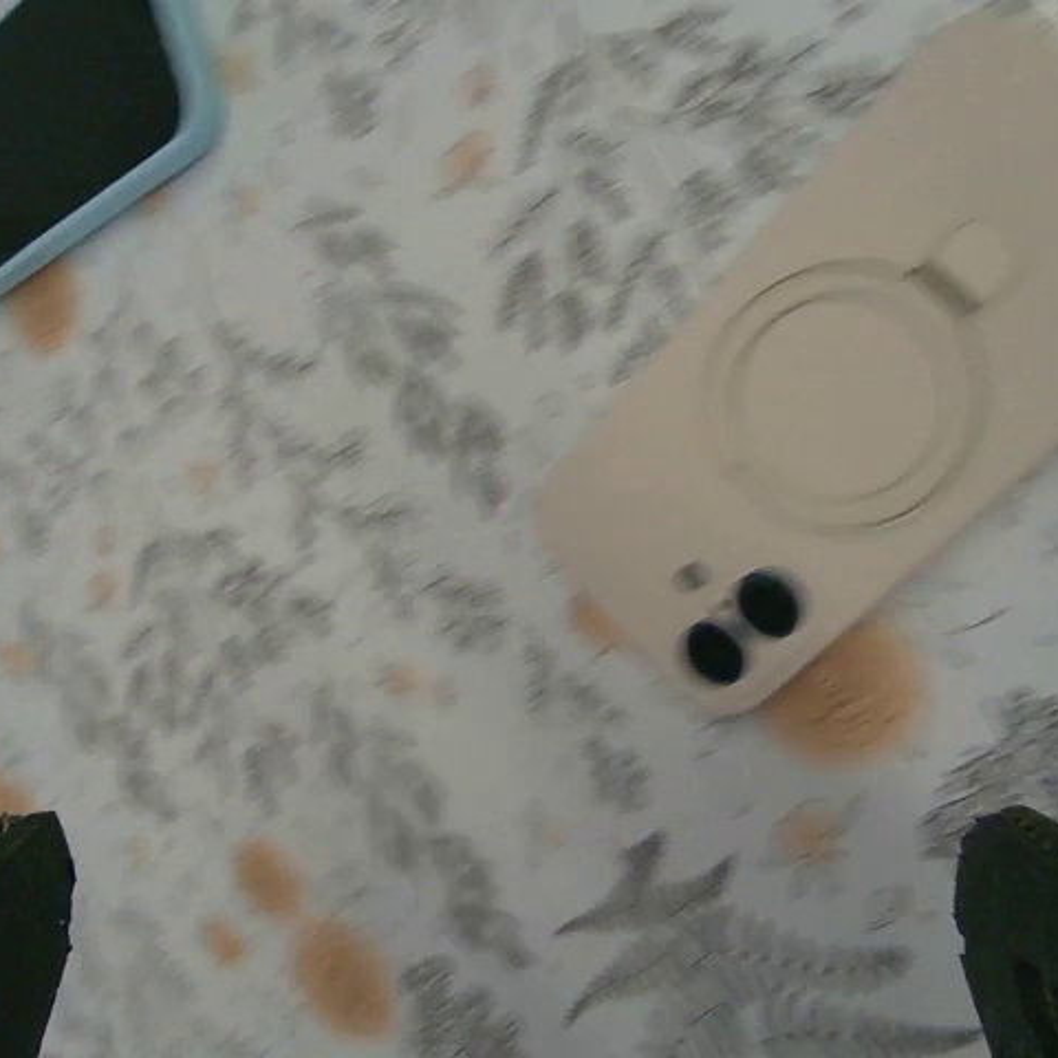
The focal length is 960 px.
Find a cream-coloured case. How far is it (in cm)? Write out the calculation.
Pixel: (1012, 243)
Edges: (760, 236), (1008, 484)
Span in pixels = √((1008 - 760)² + (484 - 236)²) = 351 px
True span ≈ 7.5 cm
Depth = focal length · true span / span in pixels = 960 · 7.5 / 351 = 20.5 cm
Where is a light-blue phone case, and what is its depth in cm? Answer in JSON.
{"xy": [199, 115], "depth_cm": 28.0}
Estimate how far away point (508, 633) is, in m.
0.266
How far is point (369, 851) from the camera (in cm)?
30.2
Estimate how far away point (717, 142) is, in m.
0.220
